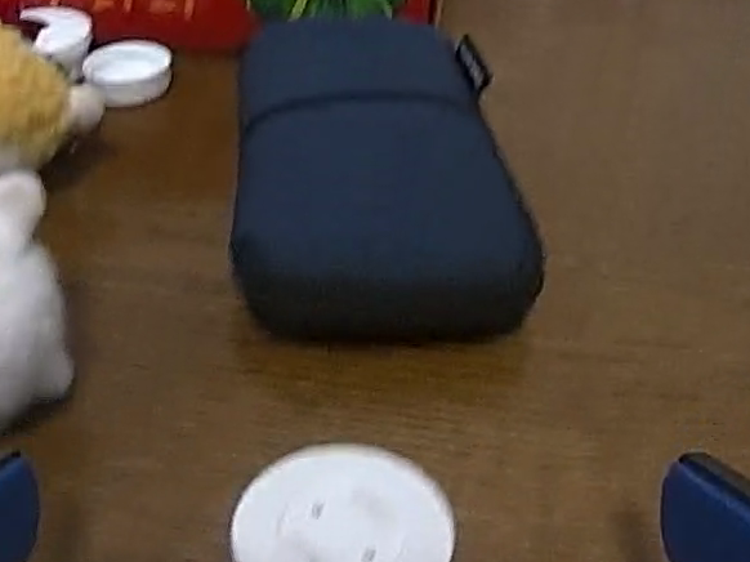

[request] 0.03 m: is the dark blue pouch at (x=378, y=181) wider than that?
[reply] Yes
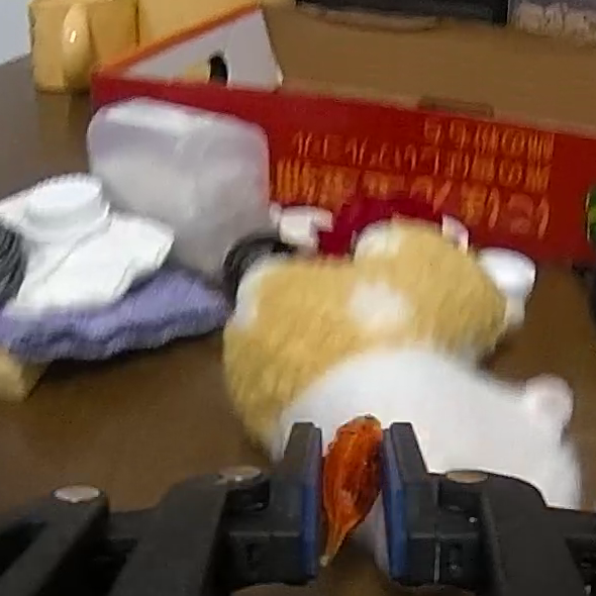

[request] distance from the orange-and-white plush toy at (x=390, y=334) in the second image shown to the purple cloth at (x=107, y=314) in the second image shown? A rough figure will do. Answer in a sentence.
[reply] A string stretched from the orange-and-white plush toy at (x=390, y=334) in the second image shown to the purple cloth at (x=107, y=314) in the second image shown would measure 0.12 m.
